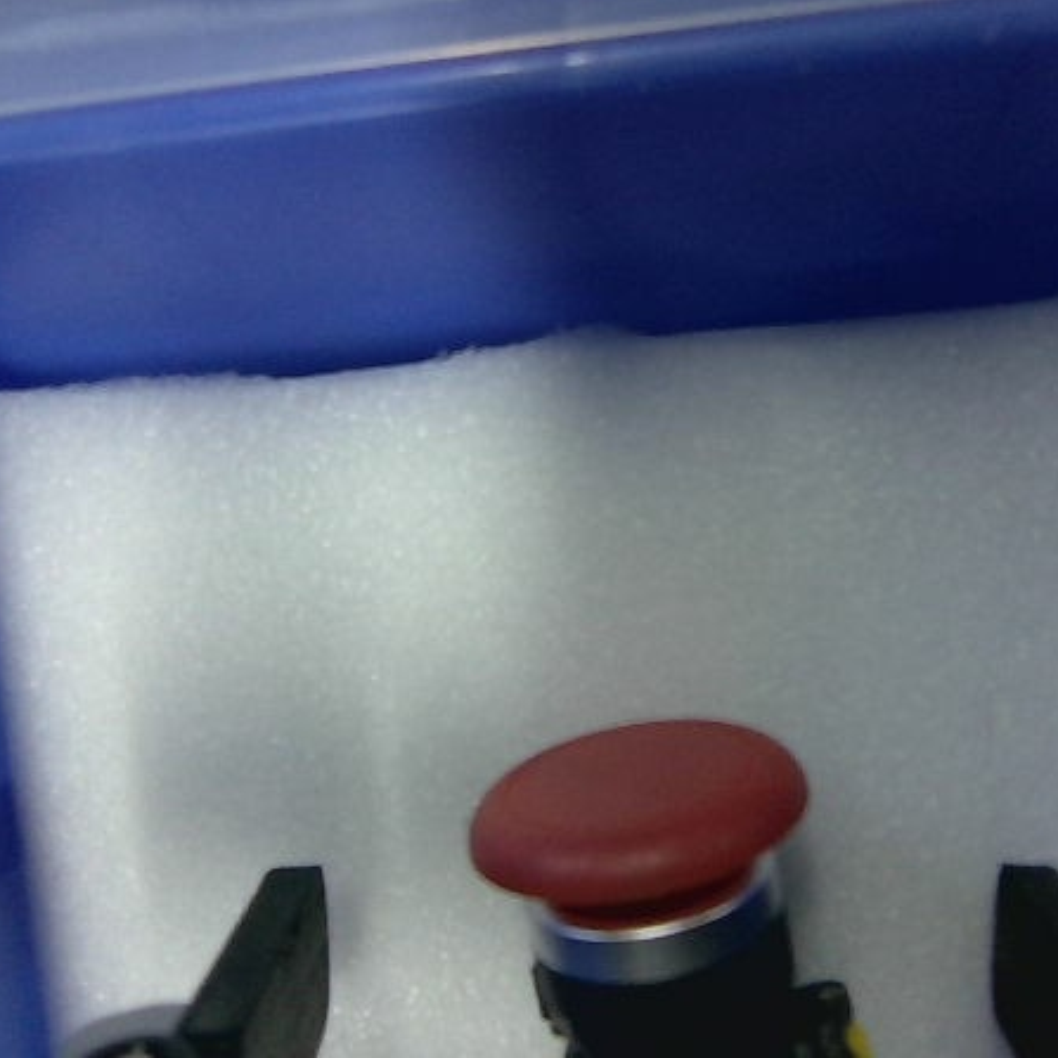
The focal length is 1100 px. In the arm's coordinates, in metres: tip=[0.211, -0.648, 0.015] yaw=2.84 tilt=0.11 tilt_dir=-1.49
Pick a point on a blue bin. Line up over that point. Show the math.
Blue bin: pixel (531, 181)
Where the gripper would land: (671, 887)
Gap right in the image ≈ -0.015 m
Gap up in the image ≈ 0.092 m
Image right, in the arm's axes = (cos(yaw), sin(yaw)) = (cos(2.84), sin(2.84)) = (-0.955, 0.297)
Image up, in the arm's axes = (-sin(yaw), cos(yaw)) = (-0.297, -0.955)
Move = gap right · image right + gap up · image up = -0.015 · (-0.955, 0.297) + 0.092 · (-0.297, -0.955) = (-0.013, -0.092) m
Target = tip + move = (0.211, -0.648) + (-0.013, -0.092) = (0.198, -0.740) m
Distance to move = √((-0.013)² + (-0.092)²) = 0.093 m
Lined up already (within 0.02 m)? 0.093 ≥ 0.02, so no
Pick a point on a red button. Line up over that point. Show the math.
Red button: pixel (642, 803)
Where the gripper would land: (671, 887)
Gap right in the image ≈ -0.004 m
Gap up in the image ≈ 0.025 m
Image right, in the arm's axes = (cos(yaw), sin(yaw)) = (cos(2.84), sin(2.84)) = (-0.955, 0.297)
Image up, in the arm's axes = (-sin(yaw), cos(yaw)) = (-0.297, -0.955)
Move = gap right · image right + gap up · image up = -0.004 · (-0.955, 0.297) + 0.025 · (-0.297, -0.955) = (-0.004, -0.025) m
Target = tip + move = (0.211, -0.648) + (-0.004, -0.025) = (0.207, -0.673) m
Distance to move = √((-0.004)² + (-0.025)²) = 0.025 m
Lined up already (within 0.02 m)? 0.025 ≥ 0.02, so no
